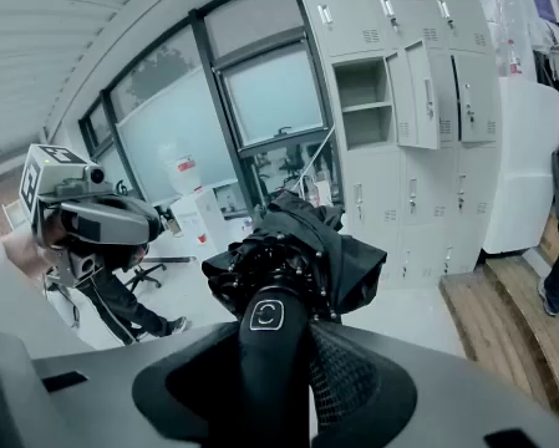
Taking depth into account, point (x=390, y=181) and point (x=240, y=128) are 56.3 inches apart.
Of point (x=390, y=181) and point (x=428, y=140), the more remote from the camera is point (x=390, y=181).
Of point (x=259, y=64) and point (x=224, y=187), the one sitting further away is point (x=224, y=187).
